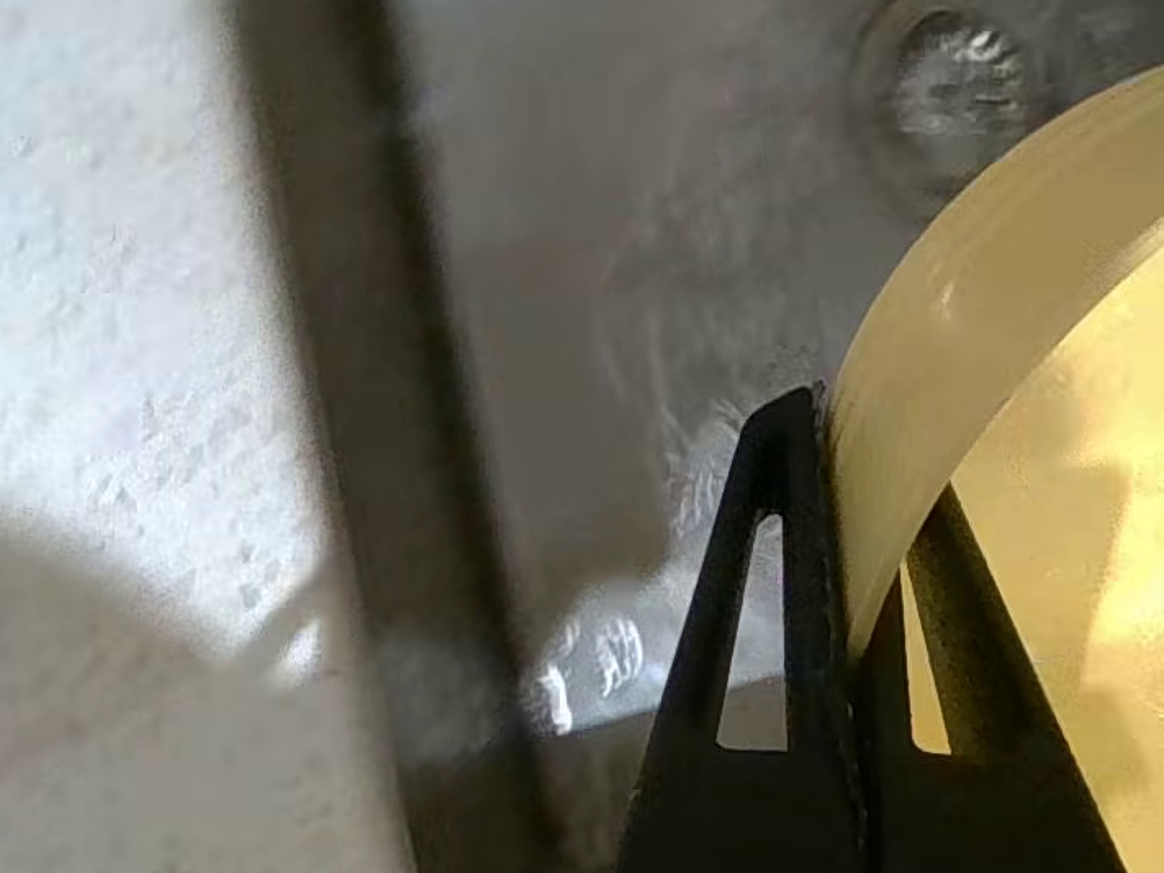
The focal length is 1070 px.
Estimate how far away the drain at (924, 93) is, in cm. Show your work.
Real size ≈ 9.1 cm
Edges: (862, 145), (1017, 18)
Size in pixels = √((1017 − 862)² + (145 − 18)²) = 200 px
Depth = focal length × real size / size in pixels = 1070 × 9.1 / 200 = 48.7 cm
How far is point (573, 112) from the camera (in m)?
0.443
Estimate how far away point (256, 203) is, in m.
0.215
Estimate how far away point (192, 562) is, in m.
0.209
